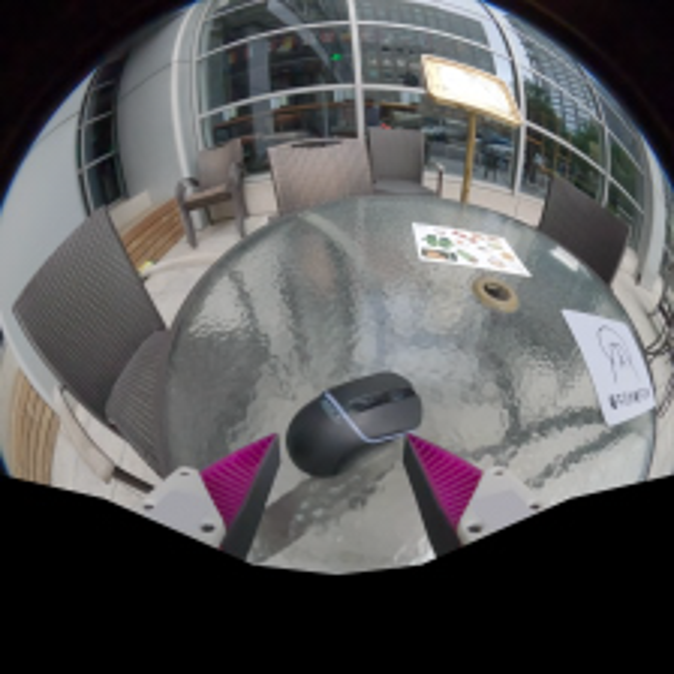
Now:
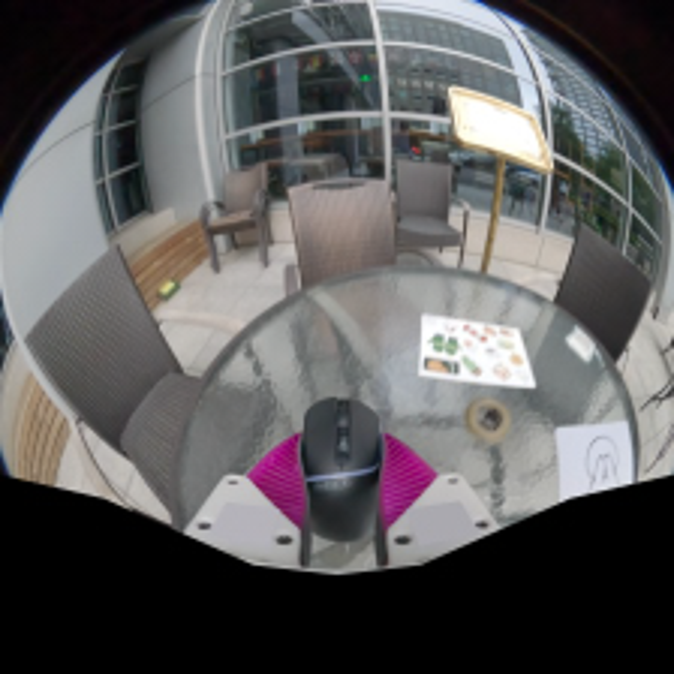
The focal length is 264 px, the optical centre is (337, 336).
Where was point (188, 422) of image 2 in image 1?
[181, 324]
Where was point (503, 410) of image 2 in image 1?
[508, 288]
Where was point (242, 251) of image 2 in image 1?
[218, 226]
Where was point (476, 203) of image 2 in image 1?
[449, 169]
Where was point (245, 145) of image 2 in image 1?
[218, 124]
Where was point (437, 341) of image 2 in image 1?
[431, 239]
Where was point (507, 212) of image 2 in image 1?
[480, 177]
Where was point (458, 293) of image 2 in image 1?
[443, 212]
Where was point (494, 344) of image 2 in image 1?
[484, 244]
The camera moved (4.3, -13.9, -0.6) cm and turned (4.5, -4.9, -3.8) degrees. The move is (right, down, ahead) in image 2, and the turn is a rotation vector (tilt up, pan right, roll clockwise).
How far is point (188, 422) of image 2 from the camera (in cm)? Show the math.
Match in image 1: (181, 324)
Lens distortion: too large to triangulate
Depth ~ 34.8 cm
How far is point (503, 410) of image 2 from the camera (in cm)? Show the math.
Match in image 1: (508, 288)
Lens distortion: too large to triangulate
Depth ~ 32.6 cm
